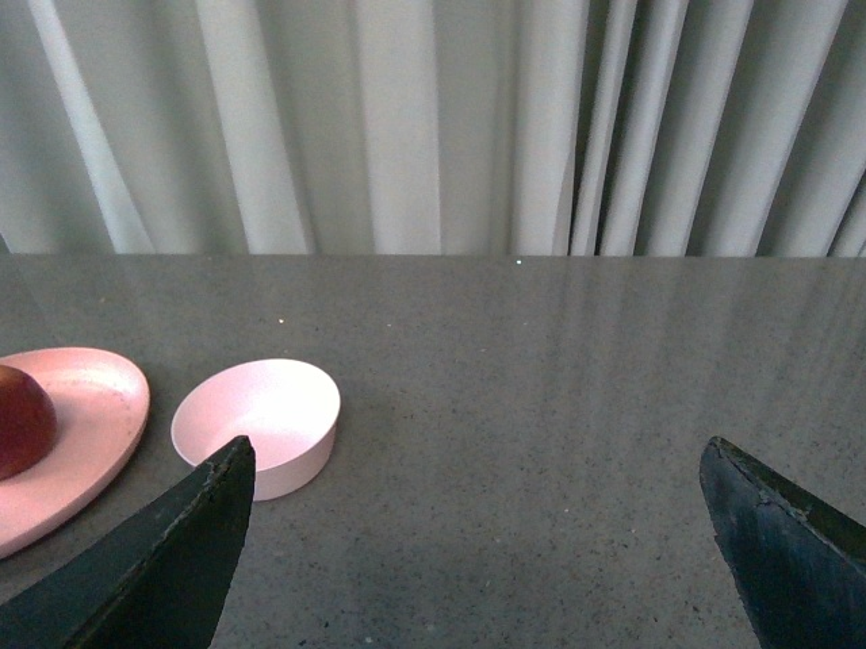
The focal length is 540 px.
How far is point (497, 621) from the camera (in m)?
0.307
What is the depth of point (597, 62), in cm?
57.2
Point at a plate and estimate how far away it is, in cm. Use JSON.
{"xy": [98, 391], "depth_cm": 47.2}
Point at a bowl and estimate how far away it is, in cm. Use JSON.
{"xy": [280, 402], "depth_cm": 44.3}
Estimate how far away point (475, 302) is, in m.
0.612
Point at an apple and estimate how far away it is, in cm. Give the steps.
Location: (29, 418)
Endpoints: (28, 375), (28, 468)
Size in the image = 468 − 375 = 93 px
True size ≈ 6.9 cm
Depth = focal length × true size ÷ size in the image = 540 × 6.9 ÷ 93 = 40.1 cm
